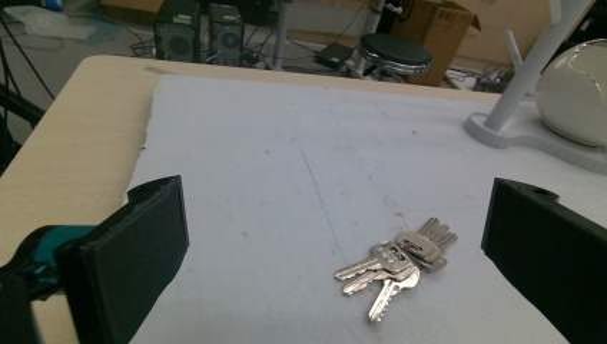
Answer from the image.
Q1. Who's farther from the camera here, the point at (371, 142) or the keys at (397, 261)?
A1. It's the point at (371, 142).

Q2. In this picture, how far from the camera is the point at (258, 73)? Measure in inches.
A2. The camera is 16.8 in from the point at (258, 73).

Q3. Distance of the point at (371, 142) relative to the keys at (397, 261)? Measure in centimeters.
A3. Roughly 14.2 cm in a straight line.

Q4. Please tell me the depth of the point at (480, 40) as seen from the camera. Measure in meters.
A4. I'd say 2.607 m.

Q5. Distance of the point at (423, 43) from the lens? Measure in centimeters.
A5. Roughly 214.7 cm.

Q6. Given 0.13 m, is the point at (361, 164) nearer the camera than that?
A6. no

